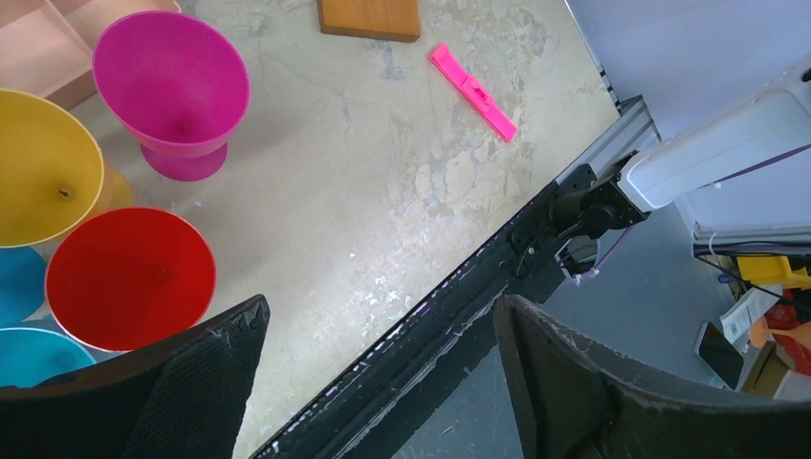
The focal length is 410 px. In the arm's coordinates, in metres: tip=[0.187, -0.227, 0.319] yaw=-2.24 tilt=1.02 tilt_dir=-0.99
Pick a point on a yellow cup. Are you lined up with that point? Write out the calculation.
Yellow cup: pixel (63, 186)
Going straight down, the gripper lands at: (267, 286)
Offset right in the image ≈ -0.159 m
Offset up in the image ≈ 0.077 m
Image right, in the arm's axes = (cos(yaw), sin(yaw)) = (cos(-2.24), sin(-2.24)) = (-0.620, -0.784)
Image up, in the arm's axes = (-sin(yaw), cos(yaw)) = (0.784, -0.620)
Move = offset right × image right + offset up × image up = -0.159 × (-0.620, -0.784) + 0.077 × (0.784, -0.620) = (0.159, 0.077) m
New position = tip + move = (0.187, -0.227) + (0.159, 0.077) = (0.346, -0.150) m
Length of the move = √(0.159² + 0.077²) = 0.177 m
Lined up (within 0.02 m)? 0.177 ≥ 0.02, so no
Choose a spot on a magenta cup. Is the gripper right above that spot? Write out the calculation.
Magenta cup: pixel (170, 72)
Going straight down, the gripper lands at: (267, 286)
Offset right in the image ≈ -0.090 m
Offset up in the image ≈ 0.158 m
Image right, in the arm's axes = (cos(yaw), sin(yaw)) = (cos(-2.24), sin(-2.24)) = (-0.620, -0.784)
Image up, in the arm's axes = (-sin(yaw), cos(yaw)) = (0.784, -0.620)
Move = offset right × image right + offset up × image up = -0.090 × (-0.620, -0.784) + 0.158 × (0.784, -0.620) = (0.180, -0.027) m
New position = tip + move = (0.187, -0.227) + (0.180, -0.027) = (0.367, -0.254) m
Length of the move = √(0.180² + (-0.027)²) = 0.182 m
Lined up (within 0.02 m)? 0.182 ≥ 0.02, so no
